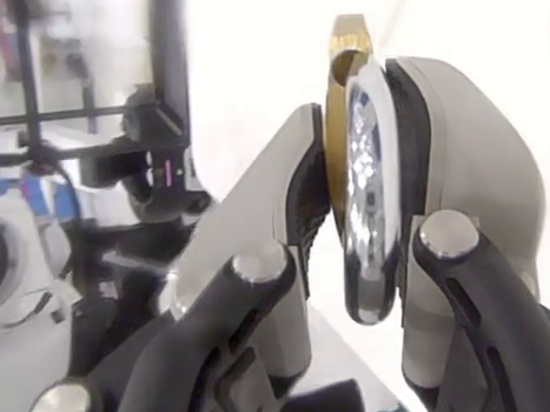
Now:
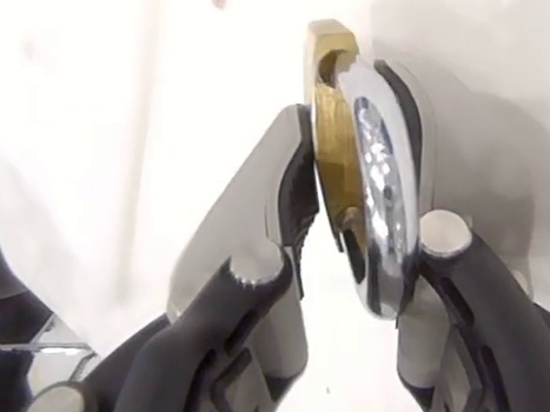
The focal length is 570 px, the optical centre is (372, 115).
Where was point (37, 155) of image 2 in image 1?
[256, 75]
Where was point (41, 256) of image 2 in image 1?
[233, 166]
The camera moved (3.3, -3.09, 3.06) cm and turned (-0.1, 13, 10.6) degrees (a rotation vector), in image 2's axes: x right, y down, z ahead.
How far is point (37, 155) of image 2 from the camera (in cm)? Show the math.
Match in image 1: (256, 75)
Lens distortion: too large to triangulate
Depth by eye ~ 35.2 cm
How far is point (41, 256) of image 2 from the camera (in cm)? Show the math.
Match in image 1: (233, 166)
Lens distortion: too large to triangulate
Depth by eye ~ 41.4 cm
